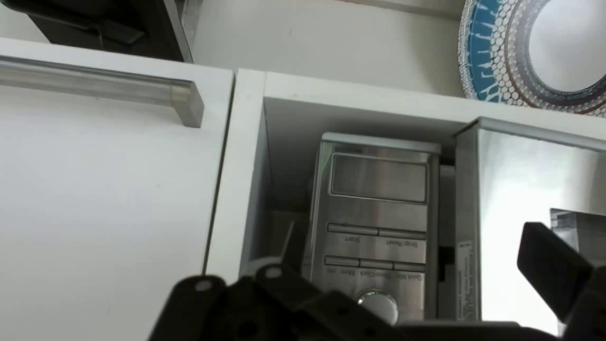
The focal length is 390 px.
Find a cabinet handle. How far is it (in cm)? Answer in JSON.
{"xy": [24, 73], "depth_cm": 20.0}
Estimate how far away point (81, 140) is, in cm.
23.8
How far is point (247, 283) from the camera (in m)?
0.116
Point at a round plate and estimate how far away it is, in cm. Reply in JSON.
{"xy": [571, 56], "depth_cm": 63.0}
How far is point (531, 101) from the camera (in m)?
0.636
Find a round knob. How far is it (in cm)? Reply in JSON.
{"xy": [374, 299], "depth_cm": 23.6}
